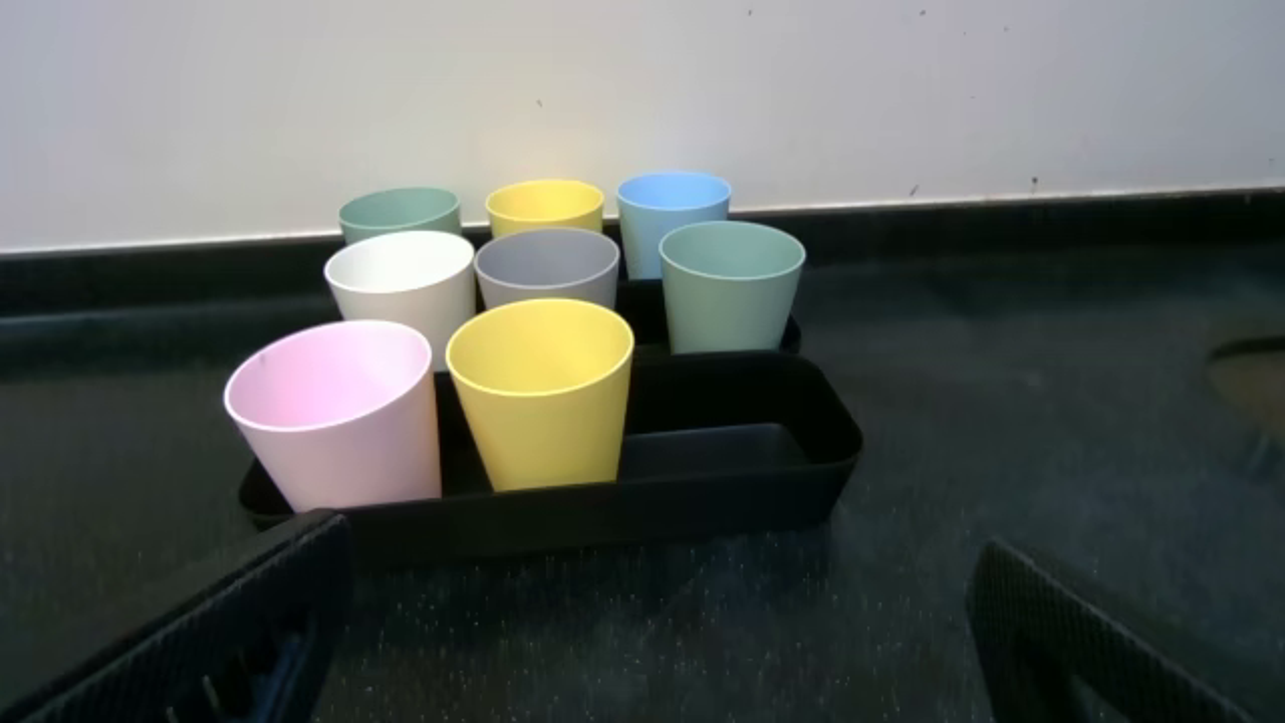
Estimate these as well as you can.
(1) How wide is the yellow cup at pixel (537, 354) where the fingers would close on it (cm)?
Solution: 6.2
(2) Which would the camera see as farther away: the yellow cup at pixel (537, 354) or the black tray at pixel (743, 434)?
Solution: black tray
